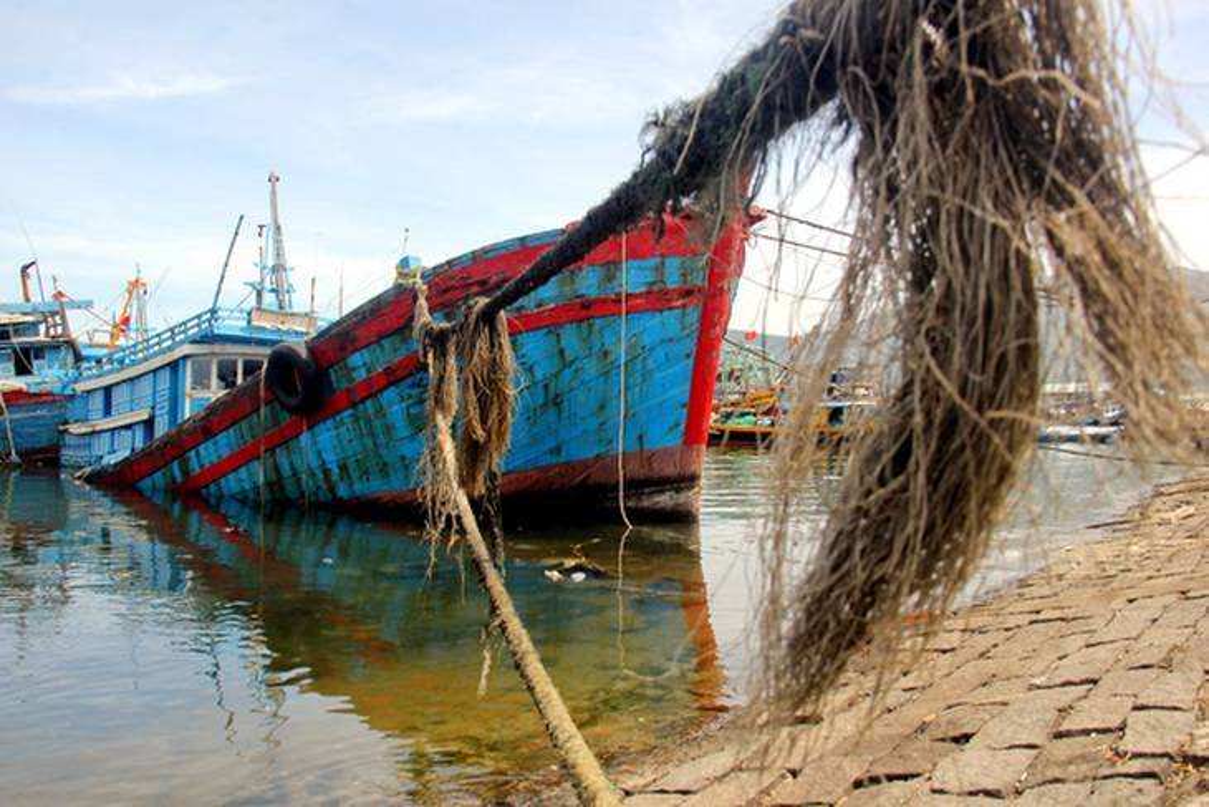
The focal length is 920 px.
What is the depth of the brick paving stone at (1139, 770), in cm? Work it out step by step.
Edge pixels: (1099, 770), (1171, 772)
Physical span ≈ 22.1 cm
Span in the image = sqrt((1171 - 1099)^2 + (772 - 770)^2) = 72 px
Distance = focal length * physical span / span in the image = 920 * 22.1 / 72 = 282.4 cm
